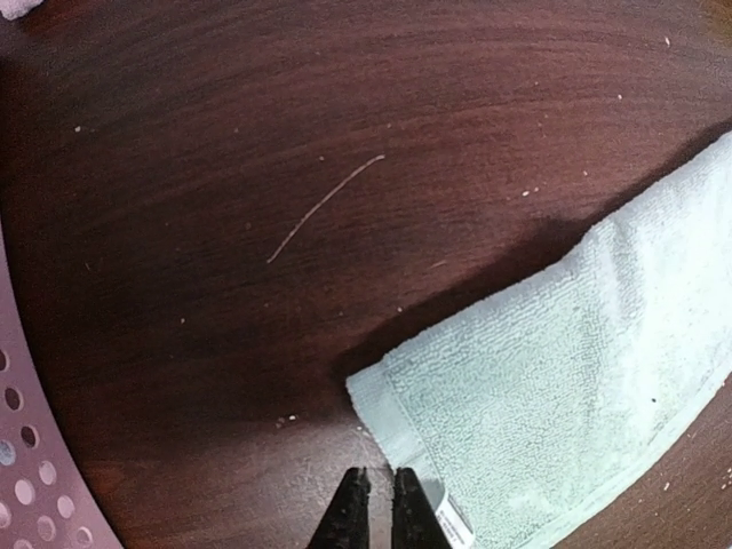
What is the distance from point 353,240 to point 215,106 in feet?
0.236

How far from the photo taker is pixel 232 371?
126 millimetres

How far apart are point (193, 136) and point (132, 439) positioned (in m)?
0.117

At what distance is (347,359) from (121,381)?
0.086 meters

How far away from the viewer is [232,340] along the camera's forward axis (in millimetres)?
126

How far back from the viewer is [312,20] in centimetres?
12.6

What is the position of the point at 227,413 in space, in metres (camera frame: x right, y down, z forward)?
(-0.053, 0.046, 0.126)

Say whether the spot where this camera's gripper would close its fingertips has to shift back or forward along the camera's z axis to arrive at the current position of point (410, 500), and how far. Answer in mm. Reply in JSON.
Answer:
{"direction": "back", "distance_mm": 19}

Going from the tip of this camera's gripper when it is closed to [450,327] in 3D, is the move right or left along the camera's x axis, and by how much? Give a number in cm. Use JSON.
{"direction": "right", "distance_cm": 2.5}

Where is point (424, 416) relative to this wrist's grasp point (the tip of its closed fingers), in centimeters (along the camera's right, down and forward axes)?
(1.6, -0.7, 3.6)

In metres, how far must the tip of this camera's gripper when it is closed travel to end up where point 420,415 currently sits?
0.039

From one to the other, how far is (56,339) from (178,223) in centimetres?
7.1

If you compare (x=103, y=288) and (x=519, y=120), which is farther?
(x=519, y=120)

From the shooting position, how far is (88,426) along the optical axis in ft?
0.385

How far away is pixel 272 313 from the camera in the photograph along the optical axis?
0.419ft

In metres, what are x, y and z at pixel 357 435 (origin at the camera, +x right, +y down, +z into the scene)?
(-0.007, 0.054, 0.133)

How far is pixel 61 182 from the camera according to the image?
113 mm

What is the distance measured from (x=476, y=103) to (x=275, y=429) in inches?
5.69

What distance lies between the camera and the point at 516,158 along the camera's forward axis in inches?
5.47

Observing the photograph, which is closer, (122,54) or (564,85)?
(122,54)

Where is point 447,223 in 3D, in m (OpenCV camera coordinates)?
(0.026, -0.022, 0.136)

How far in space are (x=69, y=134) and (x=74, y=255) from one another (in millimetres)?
50

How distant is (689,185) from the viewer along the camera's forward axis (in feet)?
0.473

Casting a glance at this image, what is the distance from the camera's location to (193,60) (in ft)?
0.392
